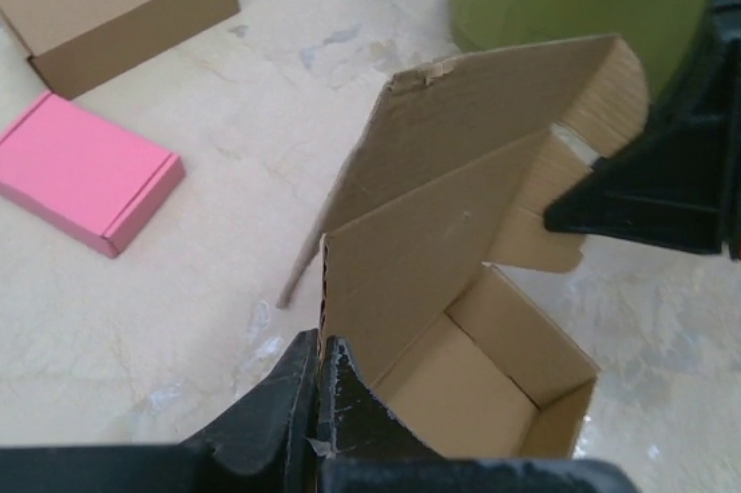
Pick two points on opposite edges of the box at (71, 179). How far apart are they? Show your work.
True size ≈ 8.5 cm
Endpoints: (48, 220), (106, 121)
Size in the image = sqrt((106 - 48)^2 + (220 - 121)^2) = 115 px
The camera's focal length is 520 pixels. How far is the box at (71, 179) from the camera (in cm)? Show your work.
Depth = focal length * true size / size in the image = 520 * 8.5 / 115 = 38.4 cm
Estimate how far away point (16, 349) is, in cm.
34.3
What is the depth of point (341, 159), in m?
0.415
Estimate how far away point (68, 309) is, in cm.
35.6
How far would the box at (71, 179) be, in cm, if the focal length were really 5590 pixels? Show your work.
Depth = focal length * true size / size in the image = 5590 * 8.5 / 115 = 413.2 cm
